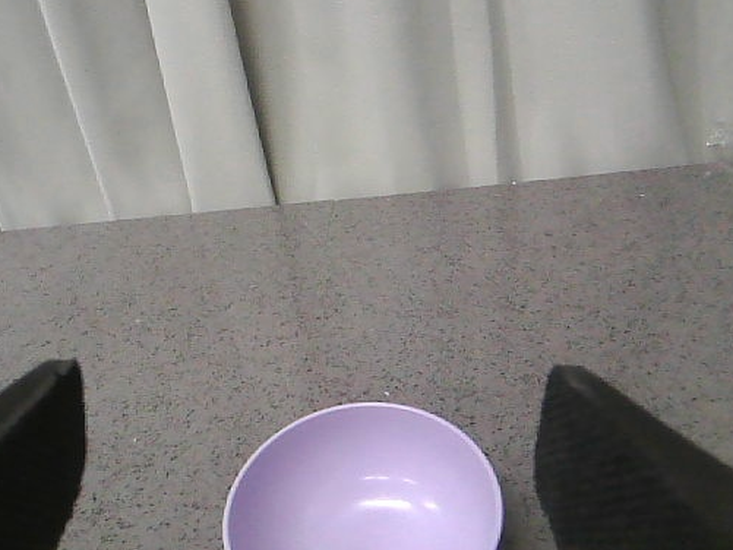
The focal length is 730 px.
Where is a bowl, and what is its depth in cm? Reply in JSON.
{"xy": [366, 506], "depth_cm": 39.5}
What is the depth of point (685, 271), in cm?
56.6
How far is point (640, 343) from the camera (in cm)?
50.3
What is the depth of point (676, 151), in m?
0.718
